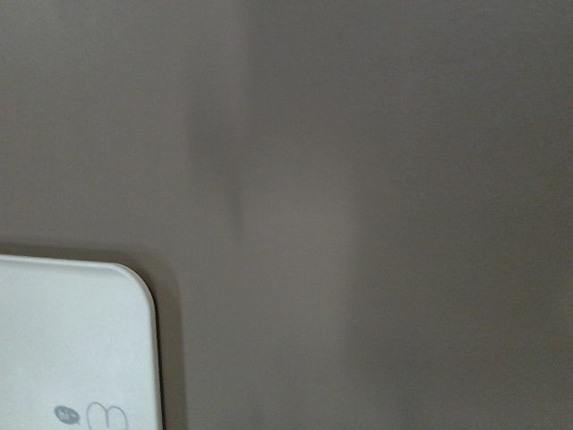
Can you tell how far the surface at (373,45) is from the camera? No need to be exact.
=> Approx. 9 in
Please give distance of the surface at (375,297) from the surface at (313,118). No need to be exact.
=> Approx. 4 in
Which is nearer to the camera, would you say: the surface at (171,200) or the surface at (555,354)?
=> The surface at (555,354)
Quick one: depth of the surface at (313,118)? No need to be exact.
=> Approx. 9 in
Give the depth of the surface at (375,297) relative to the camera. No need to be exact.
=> Approx. 10 in
